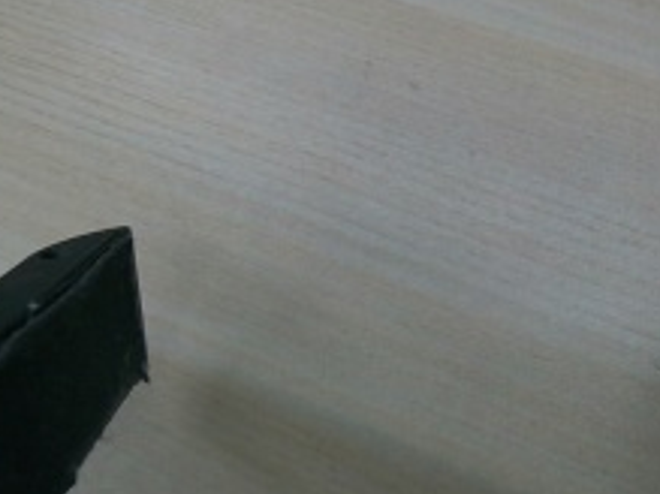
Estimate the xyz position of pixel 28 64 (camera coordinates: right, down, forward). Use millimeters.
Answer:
(-61, -38, 139)

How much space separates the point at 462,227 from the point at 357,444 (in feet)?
0.13

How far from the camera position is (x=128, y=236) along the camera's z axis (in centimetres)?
8.7

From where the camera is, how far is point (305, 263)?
11.7cm

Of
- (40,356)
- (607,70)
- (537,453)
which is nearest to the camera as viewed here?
(40,356)

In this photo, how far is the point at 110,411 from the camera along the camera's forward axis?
8.3cm

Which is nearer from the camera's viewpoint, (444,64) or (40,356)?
(40,356)

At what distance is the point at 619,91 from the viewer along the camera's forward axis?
0.12m

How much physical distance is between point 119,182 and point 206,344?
0.04 meters

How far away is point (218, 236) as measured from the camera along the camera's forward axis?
0.396 feet

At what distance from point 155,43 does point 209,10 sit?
13 mm

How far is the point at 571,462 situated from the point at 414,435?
0.96 inches

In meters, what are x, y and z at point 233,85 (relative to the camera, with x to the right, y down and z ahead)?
(-0.019, -0.032, 0.131)

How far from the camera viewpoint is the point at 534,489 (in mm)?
99

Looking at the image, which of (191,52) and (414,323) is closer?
(414,323)

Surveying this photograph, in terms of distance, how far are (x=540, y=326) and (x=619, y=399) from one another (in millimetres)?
16

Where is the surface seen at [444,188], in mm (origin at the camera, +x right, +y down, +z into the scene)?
(21, -11, 118)

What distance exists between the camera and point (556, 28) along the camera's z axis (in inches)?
4.95

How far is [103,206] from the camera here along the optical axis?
126mm

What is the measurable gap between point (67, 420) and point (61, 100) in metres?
0.08

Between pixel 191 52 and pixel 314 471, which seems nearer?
pixel 314 471

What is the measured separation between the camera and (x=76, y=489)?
0.361ft

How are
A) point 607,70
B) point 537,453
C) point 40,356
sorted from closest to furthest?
point 40,356 → point 537,453 → point 607,70
